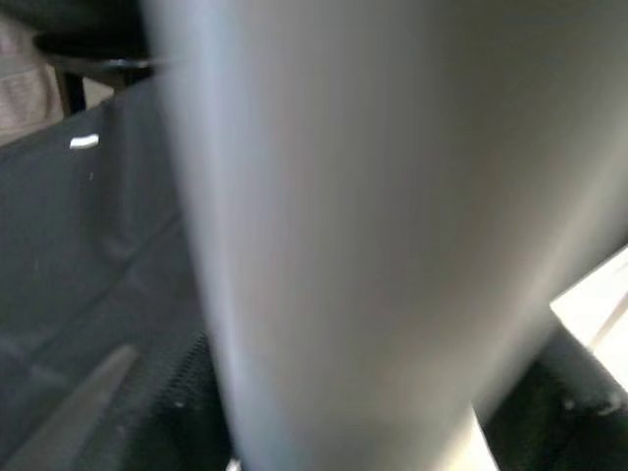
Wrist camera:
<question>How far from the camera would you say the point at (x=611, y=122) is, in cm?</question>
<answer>Around 5.7 cm</answer>
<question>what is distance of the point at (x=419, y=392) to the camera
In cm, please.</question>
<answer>Around 6.3 cm</answer>
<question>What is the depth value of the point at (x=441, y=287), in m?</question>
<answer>Around 0.056 m</answer>
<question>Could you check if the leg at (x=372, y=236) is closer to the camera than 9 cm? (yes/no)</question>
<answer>Yes</answer>
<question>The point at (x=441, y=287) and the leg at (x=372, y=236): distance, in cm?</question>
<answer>Around 1.4 cm</answer>
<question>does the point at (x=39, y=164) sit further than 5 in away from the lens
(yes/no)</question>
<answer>Yes</answer>
